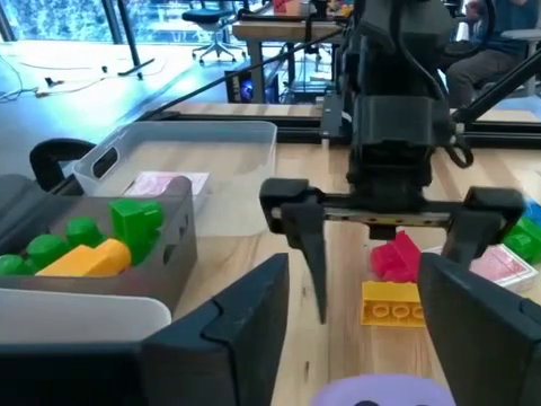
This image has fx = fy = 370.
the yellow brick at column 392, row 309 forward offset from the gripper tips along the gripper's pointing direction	15.2 cm
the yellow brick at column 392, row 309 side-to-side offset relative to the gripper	right: 4.3 cm
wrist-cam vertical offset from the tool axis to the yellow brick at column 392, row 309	down: 12.3 cm
